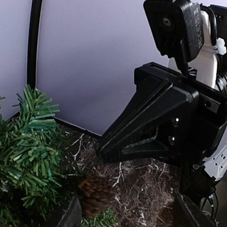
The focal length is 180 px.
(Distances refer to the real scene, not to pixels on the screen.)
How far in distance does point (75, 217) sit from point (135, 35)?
585 mm

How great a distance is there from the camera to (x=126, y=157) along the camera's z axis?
14.2 cm

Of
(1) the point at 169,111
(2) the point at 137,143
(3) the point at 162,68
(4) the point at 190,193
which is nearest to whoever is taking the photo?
(1) the point at 169,111

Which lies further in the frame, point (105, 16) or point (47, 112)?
point (105, 16)

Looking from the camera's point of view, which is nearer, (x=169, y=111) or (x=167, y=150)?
(x=169, y=111)

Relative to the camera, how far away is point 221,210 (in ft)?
1.674

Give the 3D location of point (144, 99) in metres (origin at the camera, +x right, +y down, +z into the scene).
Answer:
(0.024, -0.011, 0.144)

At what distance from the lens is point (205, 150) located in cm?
14.7

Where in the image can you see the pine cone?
(94, 194)

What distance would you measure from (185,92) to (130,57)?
0.506 m

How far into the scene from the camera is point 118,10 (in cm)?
54.1

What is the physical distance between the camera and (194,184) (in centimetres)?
49.7

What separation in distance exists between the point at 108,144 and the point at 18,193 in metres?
0.093

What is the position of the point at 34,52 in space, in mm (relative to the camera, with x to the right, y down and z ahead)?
(-337, -256, 700)

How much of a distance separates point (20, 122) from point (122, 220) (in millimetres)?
444

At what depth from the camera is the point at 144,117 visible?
134 mm

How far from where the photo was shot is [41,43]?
0.686 m

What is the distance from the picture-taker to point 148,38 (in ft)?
1.832
